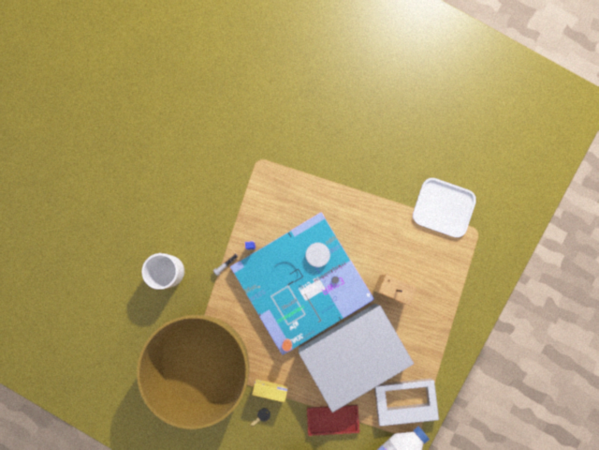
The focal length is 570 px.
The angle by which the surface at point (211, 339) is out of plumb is 90°.
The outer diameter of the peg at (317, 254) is 0.04 meters.
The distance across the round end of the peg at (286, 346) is 0.02 meters.
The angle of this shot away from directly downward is 5°.
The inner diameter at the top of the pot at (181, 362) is 0.18 meters.
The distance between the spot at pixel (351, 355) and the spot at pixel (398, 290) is 0.15 meters.
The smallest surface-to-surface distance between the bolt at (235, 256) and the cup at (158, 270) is 0.06 meters.
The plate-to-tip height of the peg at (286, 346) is 0.04 meters.
